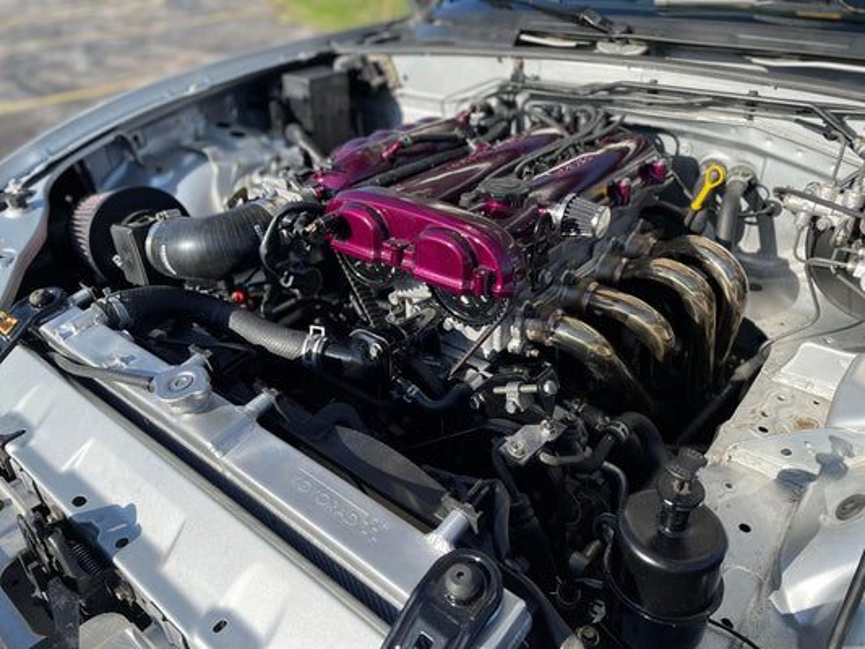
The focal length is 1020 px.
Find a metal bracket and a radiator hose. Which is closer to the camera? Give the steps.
Metal bracket: at (529, 440), depth ~ 104.0 cm
Radiator hose: at (226, 322), depth ~ 118.8 cm
Compare the depths: 104.0 < 118.8
Closer: metal bracket
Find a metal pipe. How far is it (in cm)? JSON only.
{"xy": [690, 302], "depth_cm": 127.4}
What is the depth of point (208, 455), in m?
0.95
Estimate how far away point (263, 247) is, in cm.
119.0
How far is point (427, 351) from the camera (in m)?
1.21
